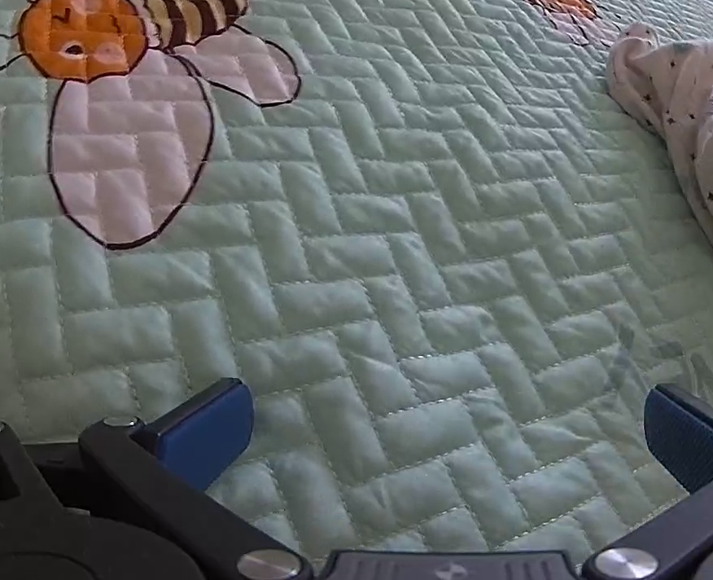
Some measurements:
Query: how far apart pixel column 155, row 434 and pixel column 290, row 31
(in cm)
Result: It's about 20.1 cm.
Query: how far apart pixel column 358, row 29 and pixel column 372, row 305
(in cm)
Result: It's about 15.1 cm.
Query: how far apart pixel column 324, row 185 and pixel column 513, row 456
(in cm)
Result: It's about 10.7 cm.
